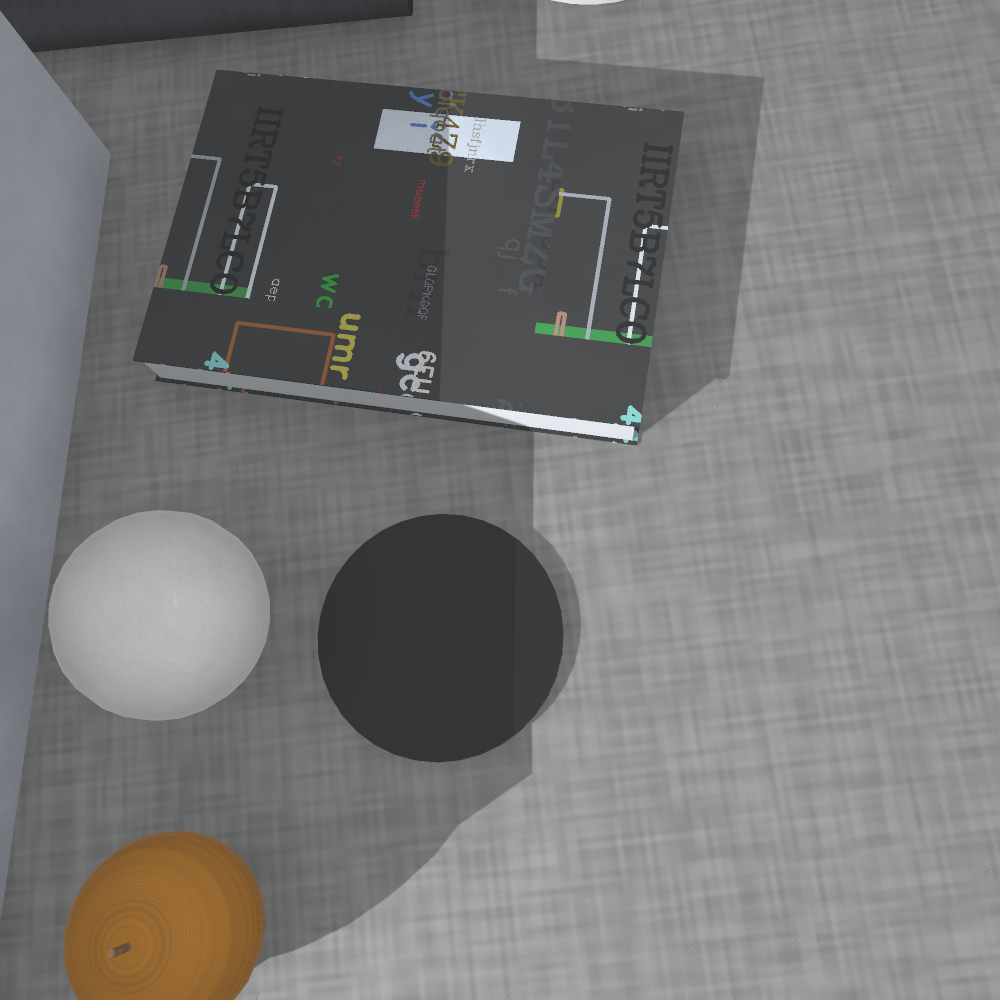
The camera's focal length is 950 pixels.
- lens-to-book near x=419, y=253 distance: 0.379 metres
- the surface at x=402, y=211 z distance from camera: 0.385 metres
- farther from camera (the surface at x=30, y=820 vs the ball near x=159, y=615): the surface at x=30, y=820
- true distance the ball near x=159, y=615 to the book near x=419, y=253: 0.174 metres
